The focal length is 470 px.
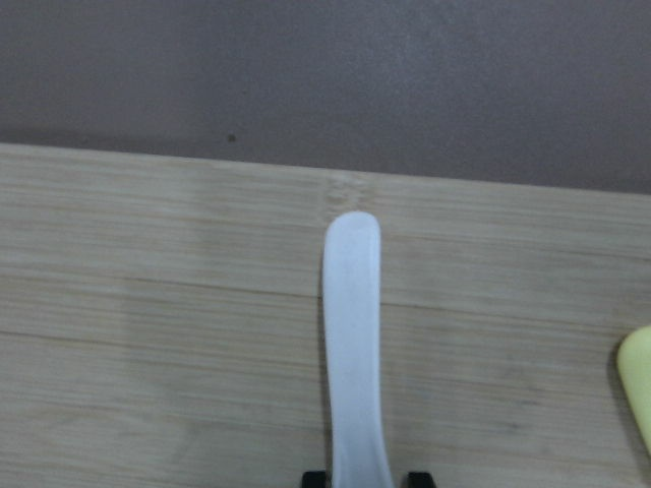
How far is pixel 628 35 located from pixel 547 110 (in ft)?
0.123

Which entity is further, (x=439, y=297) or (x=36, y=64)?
(x=36, y=64)

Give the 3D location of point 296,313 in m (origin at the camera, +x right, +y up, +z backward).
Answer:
(-0.010, -0.023, -0.155)

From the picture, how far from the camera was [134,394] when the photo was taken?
158mm

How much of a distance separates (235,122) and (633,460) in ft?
0.573

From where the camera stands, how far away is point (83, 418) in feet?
0.523

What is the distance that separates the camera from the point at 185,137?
0.171 m

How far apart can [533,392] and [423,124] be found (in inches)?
3.82

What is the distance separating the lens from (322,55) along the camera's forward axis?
0.550 ft

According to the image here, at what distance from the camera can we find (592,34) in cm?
16.2

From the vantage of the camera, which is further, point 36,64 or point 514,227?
point 36,64

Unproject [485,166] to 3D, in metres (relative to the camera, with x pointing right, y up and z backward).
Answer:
(0.056, 0.027, -0.166)

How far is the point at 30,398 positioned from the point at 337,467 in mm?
107

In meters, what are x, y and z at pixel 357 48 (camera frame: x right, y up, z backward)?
(0.011, 0.069, -0.167)

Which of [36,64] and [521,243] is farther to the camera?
[36,64]

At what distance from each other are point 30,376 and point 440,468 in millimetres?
142

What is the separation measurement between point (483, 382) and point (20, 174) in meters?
0.168

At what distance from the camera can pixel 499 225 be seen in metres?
0.150

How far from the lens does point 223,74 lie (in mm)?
170

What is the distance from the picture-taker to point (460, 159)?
0.545 ft

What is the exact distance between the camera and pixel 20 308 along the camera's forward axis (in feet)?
0.523
